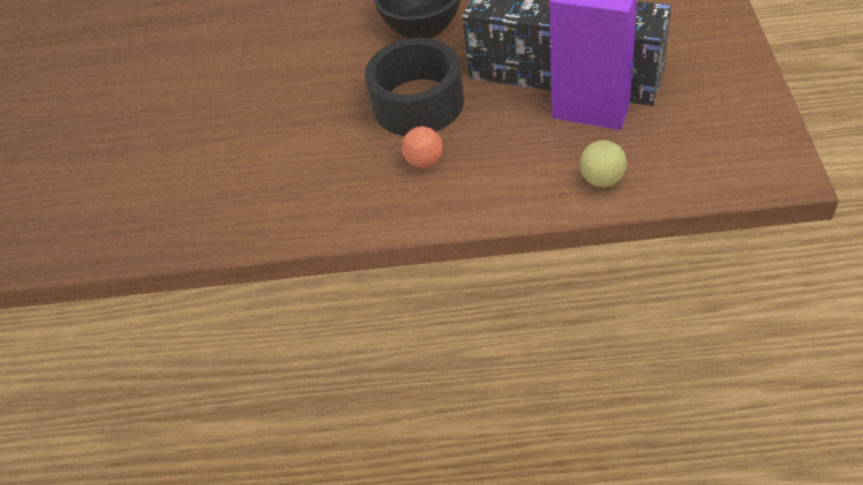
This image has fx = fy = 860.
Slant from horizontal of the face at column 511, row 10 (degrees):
0
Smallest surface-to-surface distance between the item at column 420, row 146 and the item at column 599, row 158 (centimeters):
13.3
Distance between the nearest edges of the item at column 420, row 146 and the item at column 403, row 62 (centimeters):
1.7
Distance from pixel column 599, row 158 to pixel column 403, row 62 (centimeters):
25.3
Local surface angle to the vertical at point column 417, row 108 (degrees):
1
